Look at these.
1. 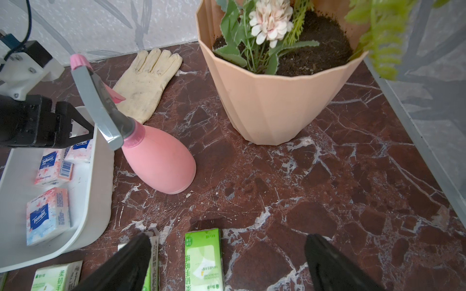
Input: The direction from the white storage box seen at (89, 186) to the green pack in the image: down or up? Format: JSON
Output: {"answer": "down"}
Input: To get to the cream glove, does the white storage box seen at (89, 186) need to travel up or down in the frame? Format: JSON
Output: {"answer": "up"}
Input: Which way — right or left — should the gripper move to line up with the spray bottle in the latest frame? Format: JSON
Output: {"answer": "left"}
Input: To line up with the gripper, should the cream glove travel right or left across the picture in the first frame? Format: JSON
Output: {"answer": "right"}
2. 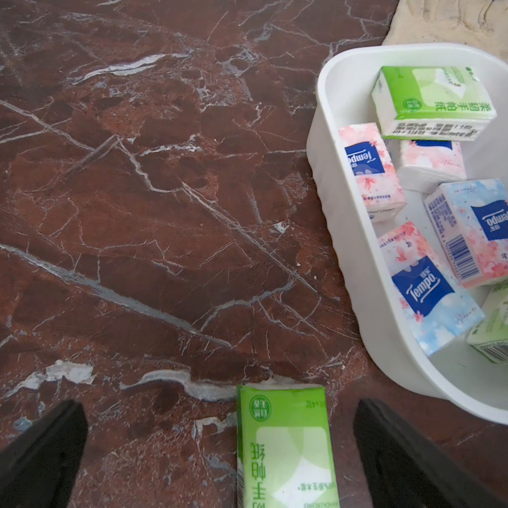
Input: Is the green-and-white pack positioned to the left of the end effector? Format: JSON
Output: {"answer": false}
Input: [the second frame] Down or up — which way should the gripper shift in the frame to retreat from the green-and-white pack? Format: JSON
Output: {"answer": "up"}
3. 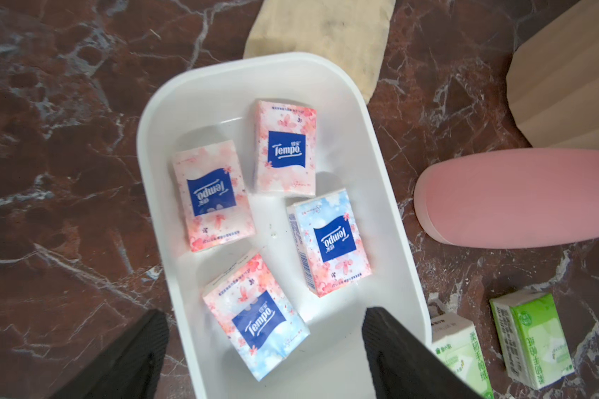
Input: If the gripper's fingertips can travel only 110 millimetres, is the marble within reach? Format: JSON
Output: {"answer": false}
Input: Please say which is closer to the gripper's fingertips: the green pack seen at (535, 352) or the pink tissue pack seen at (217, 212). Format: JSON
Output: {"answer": "pink tissue pack"}
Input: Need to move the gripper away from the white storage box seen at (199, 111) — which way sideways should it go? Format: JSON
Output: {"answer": "right"}
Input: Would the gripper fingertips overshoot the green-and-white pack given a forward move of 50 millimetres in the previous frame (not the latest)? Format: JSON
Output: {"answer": true}
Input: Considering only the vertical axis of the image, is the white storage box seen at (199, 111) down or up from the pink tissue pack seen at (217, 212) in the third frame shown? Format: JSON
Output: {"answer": "up"}
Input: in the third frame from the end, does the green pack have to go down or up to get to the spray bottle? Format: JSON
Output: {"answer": "up"}
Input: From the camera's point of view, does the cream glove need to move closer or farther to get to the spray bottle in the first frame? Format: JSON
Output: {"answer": "closer"}
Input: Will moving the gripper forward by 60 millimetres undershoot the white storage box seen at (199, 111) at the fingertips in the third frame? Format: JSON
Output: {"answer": true}
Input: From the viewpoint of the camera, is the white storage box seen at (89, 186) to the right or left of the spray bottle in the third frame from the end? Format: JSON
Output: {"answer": "left"}
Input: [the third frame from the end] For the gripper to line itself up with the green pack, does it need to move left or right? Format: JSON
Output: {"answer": "left"}
